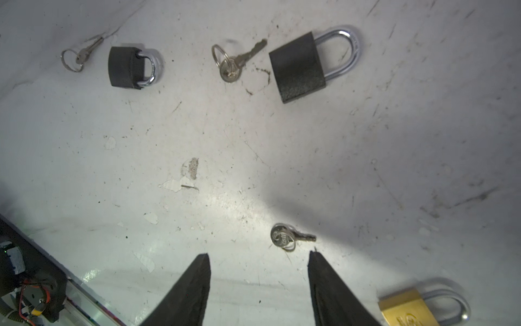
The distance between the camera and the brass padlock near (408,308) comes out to 10.8 centimeters.
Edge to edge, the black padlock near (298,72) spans 3.0 centimeters.
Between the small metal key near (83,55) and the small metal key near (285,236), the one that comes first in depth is the small metal key near (285,236).
